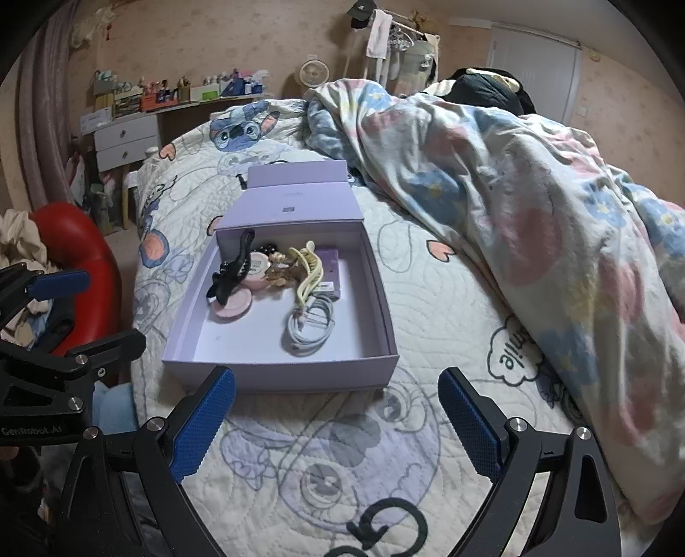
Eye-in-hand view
<question>Please give distance of the open lavender box at (278, 375) from the quilted bedspread at (428, 309). [m]</question>
<answer>0.210 meters</answer>
<question>Please give distance of point (513, 345) from point (176, 297). [m]</question>
<answer>0.476 meters</answer>
<question>Please give distance of point (513, 397) from point (444, 103). [m]</question>
<answer>0.650 meters</answer>
<question>Please give distance of point (286, 169) from point (236, 203). [m]</question>
<answer>0.160 meters</answer>
<question>I'd like to know which is nearer the camera: the open lavender box at (278, 375) or the quilted bedspread at (428, 309).</question>
<answer>the open lavender box</answer>
